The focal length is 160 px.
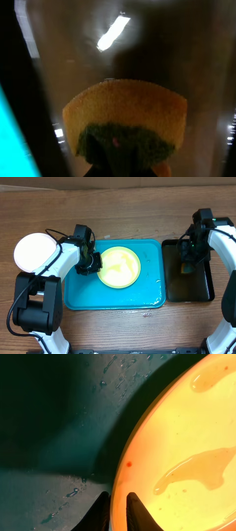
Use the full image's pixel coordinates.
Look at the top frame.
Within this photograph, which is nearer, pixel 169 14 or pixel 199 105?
pixel 169 14

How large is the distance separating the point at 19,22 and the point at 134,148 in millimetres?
127

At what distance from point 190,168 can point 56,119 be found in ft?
0.491

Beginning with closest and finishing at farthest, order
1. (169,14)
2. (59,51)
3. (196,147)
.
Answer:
(169,14) < (59,51) < (196,147)

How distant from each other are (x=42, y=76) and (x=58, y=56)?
0.026 m

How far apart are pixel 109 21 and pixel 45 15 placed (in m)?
0.049

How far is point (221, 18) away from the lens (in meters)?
0.108

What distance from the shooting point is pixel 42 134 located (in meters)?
0.171

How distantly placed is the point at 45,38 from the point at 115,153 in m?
0.107

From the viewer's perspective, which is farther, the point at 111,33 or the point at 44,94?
the point at 44,94

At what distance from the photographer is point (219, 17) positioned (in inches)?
4.23

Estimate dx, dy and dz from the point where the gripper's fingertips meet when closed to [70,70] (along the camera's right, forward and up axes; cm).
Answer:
(-4.3, 4.4, 5.0)

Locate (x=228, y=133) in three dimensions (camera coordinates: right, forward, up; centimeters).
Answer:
(10.2, 14.5, -4.2)

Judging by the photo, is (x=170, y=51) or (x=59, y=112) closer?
(x=170, y=51)

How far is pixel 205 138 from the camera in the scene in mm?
150

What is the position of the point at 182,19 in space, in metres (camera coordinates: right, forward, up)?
(0.045, 0.112, 0.049)

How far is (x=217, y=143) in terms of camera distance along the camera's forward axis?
151mm

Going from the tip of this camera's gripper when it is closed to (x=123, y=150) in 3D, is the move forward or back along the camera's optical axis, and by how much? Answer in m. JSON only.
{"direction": "back", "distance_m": 0.023}

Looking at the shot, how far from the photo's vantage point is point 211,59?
121mm

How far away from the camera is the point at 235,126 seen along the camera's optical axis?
141 mm

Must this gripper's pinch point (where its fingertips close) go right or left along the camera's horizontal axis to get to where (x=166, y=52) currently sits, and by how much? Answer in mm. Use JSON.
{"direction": "right", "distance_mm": 36}

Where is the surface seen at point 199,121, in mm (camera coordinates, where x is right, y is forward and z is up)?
(74, 143, -30)

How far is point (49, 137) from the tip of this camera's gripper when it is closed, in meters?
0.109

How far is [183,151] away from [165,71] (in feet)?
0.285

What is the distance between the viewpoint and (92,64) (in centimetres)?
13.4

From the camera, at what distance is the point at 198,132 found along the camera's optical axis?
0.148 m

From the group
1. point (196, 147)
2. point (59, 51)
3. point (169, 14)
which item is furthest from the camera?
point (196, 147)
